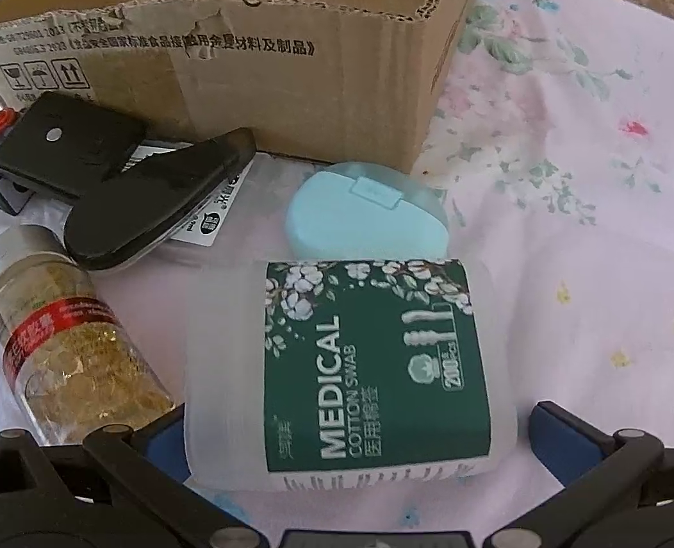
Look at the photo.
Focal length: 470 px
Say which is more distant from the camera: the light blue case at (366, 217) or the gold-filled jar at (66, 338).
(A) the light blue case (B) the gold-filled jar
(A)

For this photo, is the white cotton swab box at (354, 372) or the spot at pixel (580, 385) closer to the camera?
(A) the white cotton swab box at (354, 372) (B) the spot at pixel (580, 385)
(A)

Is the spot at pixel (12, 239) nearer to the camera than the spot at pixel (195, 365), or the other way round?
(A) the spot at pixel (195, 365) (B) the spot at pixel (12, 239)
(A)

